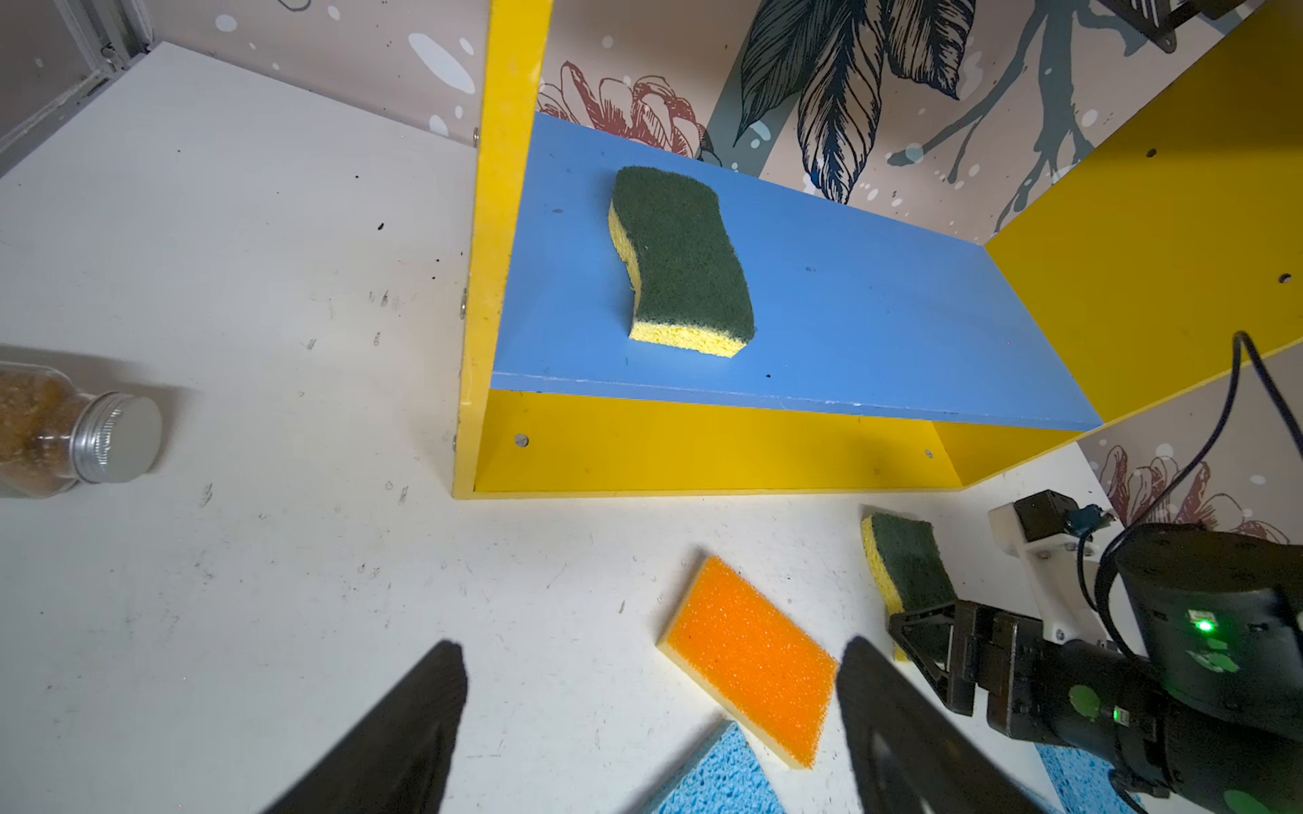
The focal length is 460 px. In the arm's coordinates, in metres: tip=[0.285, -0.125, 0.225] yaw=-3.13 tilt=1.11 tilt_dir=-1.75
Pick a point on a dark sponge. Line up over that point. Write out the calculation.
Dark sponge: pixel (907, 564)
Where the gripper would land: (503, 713)
Offset right in the picture ≈ 0.317 m
Offset up in the picture ≈ 0.102 m
Picture right, in the arm's axes = (cos(yaw), sin(yaw)) = (cos(-3.13), sin(-3.13)) = (-1.000, -0.012)
Picture up, in the arm's axes = (-sin(yaw), cos(yaw)) = (0.012, -1.000)
Move = offset right * picture right + offset up * picture up = 0.317 * (-1.000, -0.012) + 0.102 * (0.012, -1.000) = (-0.316, -0.106) m
Goal = tip + move = (0.285, -0.125) + (-0.316, -0.106) = (-0.031, -0.231) m
Length of the move = sqrt((-0.316)^2 + (-0.106)^2) = 0.333 m
Lined up before moving (within 0.02 m)? 0.333 >= 0.02, so no
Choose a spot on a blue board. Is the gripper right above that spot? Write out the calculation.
Blue board: pixel (881, 317)
Where the gripper would land: (503, 713)
Offset right in the picture ≈ 0.213 m
Offset up in the picture ≈ 0.226 m
Picture right, in the arm's axes = (cos(yaw), sin(yaw)) = (cos(-3.13), sin(-3.13)) = (-1.000, -0.012)
Picture up, in the arm's axes = (-sin(yaw), cos(yaw)) = (0.012, -1.000)
Move = offset right * picture right + offset up * picture up = 0.213 * (-1.000, -0.012) + 0.226 * (0.012, -1.000) = (-0.210, -0.229) m
Goal = tip + move = (0.285, -0.125) + (-0.210, -0.229) = (0.075, -0.354) m
Length of the move = sqrt((-0.210)^2 + (-0.229)^2) = 0.311 m
Lined up (within 0.02 m)? 0.311 >= 0.02, so no
